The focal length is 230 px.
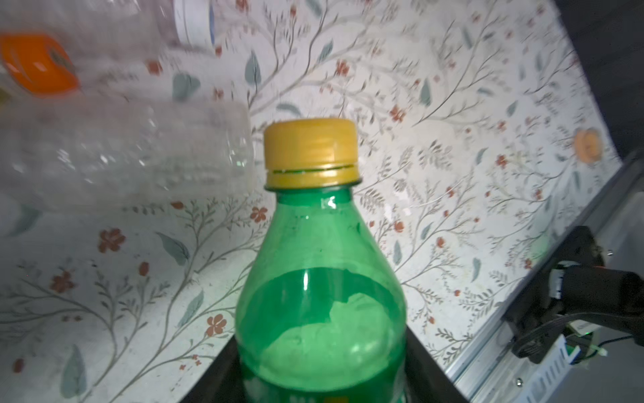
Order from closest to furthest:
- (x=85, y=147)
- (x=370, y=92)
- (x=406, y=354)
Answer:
(x=406, y=354) < (x=85, y=147) < (x=370, y=92)

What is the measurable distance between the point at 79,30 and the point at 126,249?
0.15m

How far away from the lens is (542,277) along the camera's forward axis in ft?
0.96

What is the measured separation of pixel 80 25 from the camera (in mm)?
167

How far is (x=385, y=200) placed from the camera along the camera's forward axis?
237mm

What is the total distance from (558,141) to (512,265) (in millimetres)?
201

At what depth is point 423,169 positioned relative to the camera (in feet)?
0.84

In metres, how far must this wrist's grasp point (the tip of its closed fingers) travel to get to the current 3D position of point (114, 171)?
0.13

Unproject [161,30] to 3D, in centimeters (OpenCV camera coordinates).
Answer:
(-10.5, -10.4, 14.7)

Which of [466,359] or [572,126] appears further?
[572,126]

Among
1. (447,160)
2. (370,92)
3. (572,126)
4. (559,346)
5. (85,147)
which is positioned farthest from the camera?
(572,126)

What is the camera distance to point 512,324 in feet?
0.89

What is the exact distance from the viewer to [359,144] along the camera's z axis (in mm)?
233

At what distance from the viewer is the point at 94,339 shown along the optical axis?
0.16m

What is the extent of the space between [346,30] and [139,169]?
231 mm

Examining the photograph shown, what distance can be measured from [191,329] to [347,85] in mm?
248

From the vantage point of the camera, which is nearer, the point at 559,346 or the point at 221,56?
the point at 221,56

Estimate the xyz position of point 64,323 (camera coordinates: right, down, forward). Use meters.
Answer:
(-0.174, 0.077, 0.152)

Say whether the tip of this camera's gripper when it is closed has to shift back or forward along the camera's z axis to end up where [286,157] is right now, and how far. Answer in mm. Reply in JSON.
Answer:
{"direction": "back", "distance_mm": 27}

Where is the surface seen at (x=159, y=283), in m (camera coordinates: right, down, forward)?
(-0.123, 0.058, 0.170)

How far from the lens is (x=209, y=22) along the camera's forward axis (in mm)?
156

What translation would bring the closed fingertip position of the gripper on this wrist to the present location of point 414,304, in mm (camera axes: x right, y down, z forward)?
(98, 50, 143)

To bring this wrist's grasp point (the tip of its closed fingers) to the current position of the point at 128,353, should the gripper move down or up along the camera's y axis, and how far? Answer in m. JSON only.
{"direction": "down", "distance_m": 0.051}

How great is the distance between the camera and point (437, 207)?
0.26 meters

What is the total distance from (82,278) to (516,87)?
1.671 feet

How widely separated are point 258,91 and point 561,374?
48.5 cm
